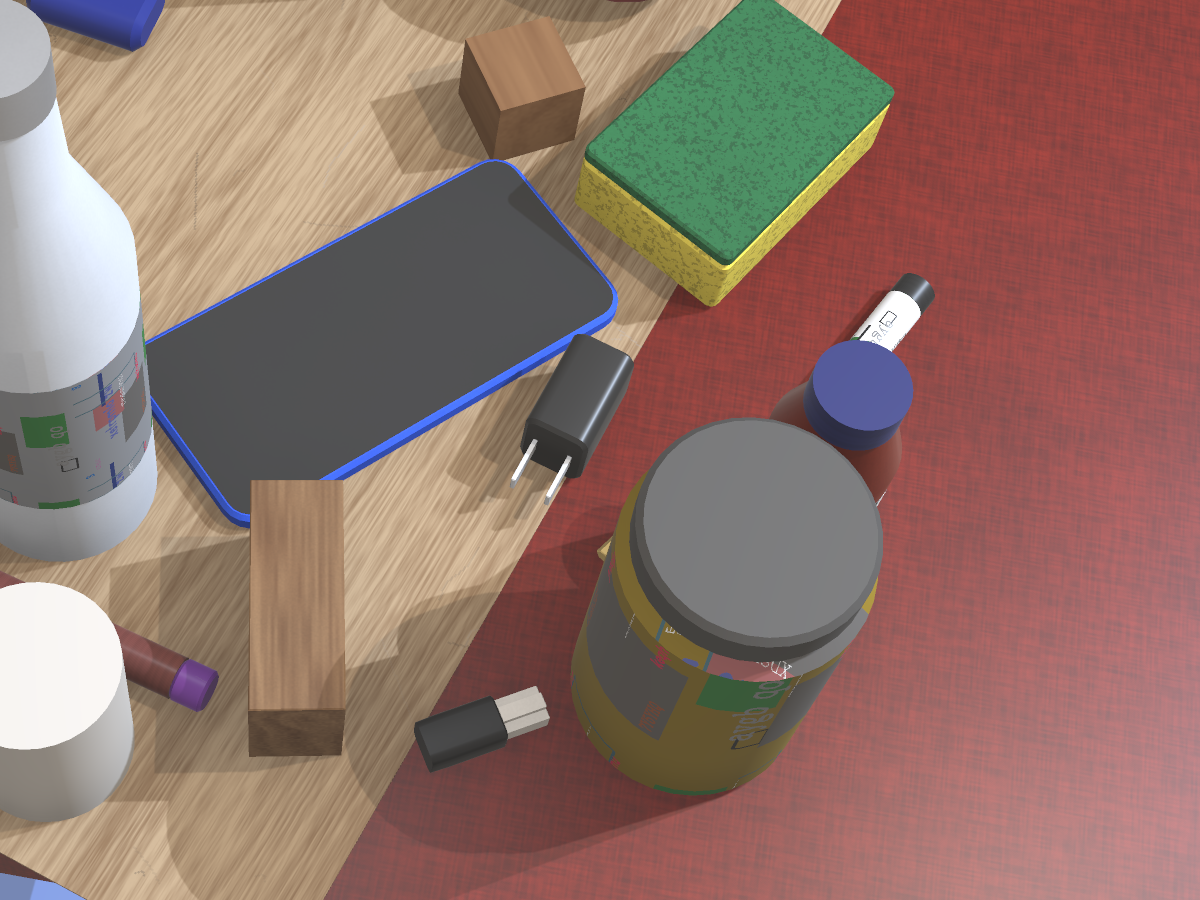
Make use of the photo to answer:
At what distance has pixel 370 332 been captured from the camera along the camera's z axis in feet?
2.458

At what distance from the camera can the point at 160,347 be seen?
2.414 ft

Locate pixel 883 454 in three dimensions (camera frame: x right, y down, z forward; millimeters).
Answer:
(85, 1, 655)

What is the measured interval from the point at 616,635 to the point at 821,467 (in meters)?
0.077

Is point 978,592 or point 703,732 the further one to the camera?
point 978,592

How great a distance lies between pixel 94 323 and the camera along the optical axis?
58.9 cm

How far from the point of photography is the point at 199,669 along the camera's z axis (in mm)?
682

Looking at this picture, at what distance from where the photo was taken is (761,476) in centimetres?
61.1

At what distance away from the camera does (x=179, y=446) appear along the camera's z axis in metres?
0.722

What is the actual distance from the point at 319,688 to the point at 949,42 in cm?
37.4

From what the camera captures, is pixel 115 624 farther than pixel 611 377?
No

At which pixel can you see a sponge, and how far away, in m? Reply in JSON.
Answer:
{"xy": [732, 147], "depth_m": 0.772}

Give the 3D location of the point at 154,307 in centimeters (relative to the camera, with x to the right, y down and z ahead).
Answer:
(-15.2, -4.9, 75.2)

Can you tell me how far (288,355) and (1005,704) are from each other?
0.875 ft

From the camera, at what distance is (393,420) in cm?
73.5

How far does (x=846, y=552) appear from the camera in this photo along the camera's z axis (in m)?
0.604

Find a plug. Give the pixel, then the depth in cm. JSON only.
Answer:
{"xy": [575, 409], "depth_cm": 72.4}

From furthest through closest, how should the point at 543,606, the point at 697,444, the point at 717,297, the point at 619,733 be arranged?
the point at 717,297, the point at 543,606, the point at 619,733, the point at 697,444

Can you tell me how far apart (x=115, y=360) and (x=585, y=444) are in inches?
6.70
